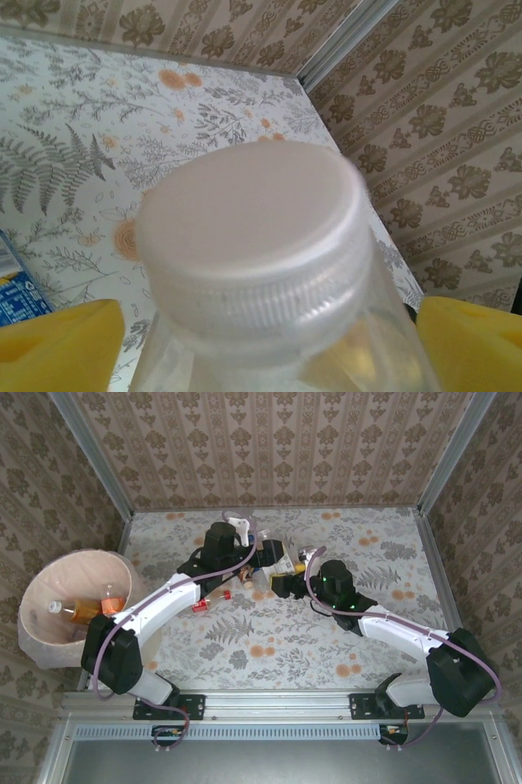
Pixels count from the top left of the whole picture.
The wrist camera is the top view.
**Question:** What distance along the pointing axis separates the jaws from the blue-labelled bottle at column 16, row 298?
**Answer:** That'd be 8.6 centimeters.

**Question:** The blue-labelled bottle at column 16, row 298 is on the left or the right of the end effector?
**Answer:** I'm going with left.

